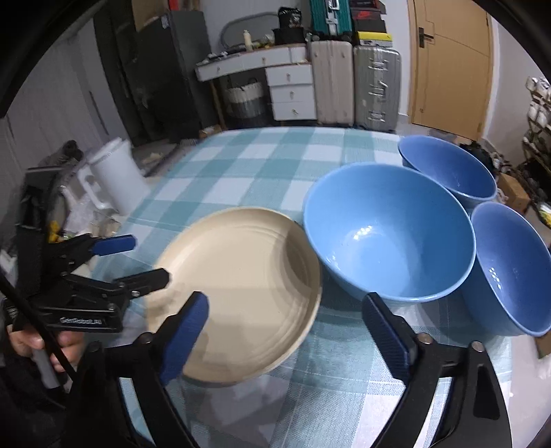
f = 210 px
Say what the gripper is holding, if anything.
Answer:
Nothing, its fingers are empty
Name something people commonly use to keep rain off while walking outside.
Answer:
An umbrella
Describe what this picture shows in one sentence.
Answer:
An open gripper faces a table with a checked surface holding a cream round dish and three blue bowls, with suitcases, white drawers and a door in the background.
In this picture, how far from the camera is the cream plate near 238,293? A rough figure will do.
Answer:
25cm
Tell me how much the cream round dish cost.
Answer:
I can't tell its price from the photo.
is point 328,251 more distant from the lens than the tabletop near 261,162
Answer:
no
Tell me if the big blue bowl near 390,238 is nearer to the camera than 60cm.
Answer:
yes
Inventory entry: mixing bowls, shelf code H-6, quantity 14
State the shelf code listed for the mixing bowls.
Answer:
The shelf code is H-6.
